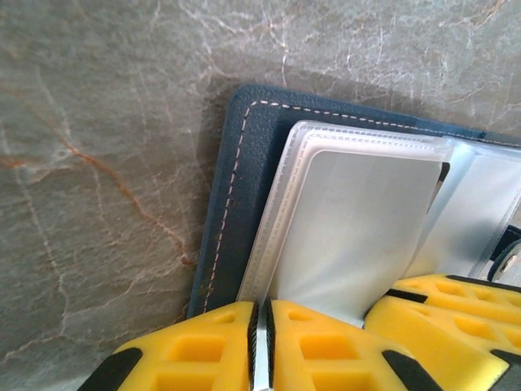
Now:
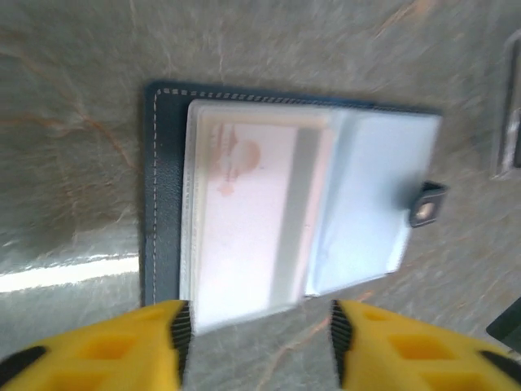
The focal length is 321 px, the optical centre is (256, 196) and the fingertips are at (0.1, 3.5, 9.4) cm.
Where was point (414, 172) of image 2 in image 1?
[496, 219]
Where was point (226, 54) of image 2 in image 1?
[293, 48]
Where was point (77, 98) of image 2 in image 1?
[64, 122]
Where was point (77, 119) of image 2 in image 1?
[64, 153]
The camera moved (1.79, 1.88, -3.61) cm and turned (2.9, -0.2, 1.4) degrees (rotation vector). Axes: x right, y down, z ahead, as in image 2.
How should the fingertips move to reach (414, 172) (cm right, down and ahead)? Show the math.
Match in image 1: (496, 219)
Lens distortion: small
Without the rotation = (496, 219) rotated by (-2.9, 0.2, -1.4) degrees = (500, 230)
Shift in x = 500 − 414 = 86 px
Pixels from centre = 500 − 256 = 244 px
Depth = (focal length × move right − pixels from centre × move ahead) ÷ shift = (321 × 1.79 − 244 × (-3.61)) ÷ 86 = (574.59 − (-880.84)) ÷ 86 = 1455.43 ÷ 86 = 16.9 cm
Right of the camera = (x − centre x) × depth ÷ focal length = (414 − 256) × 16.9 ÷ 321 = 8.3 cm
Down from the camera = (y − centre y) × depth ÷ focal length = (172 − 196) × 16.9 ÷ 321 = -1.3 cm
Offset = (right, down, depth) − fingertips = (8.3, -1.3, 16.9) − (0.1, 3.5, 9.4) = (8.2, -4.8, 7.5) cm
Between the fingers? no
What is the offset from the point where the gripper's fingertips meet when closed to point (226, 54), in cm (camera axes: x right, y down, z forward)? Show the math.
Match in image 1: (293, 48)
Lens distortion: small
Without the rotation = (293, 48) rotated by (-2.9, 0.2, -1.4) degrees = (290, 66)
Shift in x = 290 − 226 = 64 px
Pixels from centre = 290 − 256 = 34 px
Depth = (focal length × move right − pixels from centre × move ahead) ÷ shift = (321 × 1.79 − 34 × (-3.61)) ÷ 64 = (574.59 − (-122.74)) ÷ 64 = 697.33 ÷ 64 = 10.9 cm
Right of the camera = (x − centre x) × depth ÷ focal length = (226 − 256) × 10.9 ÷ 321 = -1.0 cm
Down from the camera = (y − centre y) × depth ÷ focal length = (54 − 196) × 10.9 ÷ 321 = -4.8 cm
Offset = (right, down, depth) − fingertips = (-1.0, -4.8, 10.9) − (0.1, 3.5, 9.4) = (-1.1, -8.3, 1.5) cm
Between the fingers? no
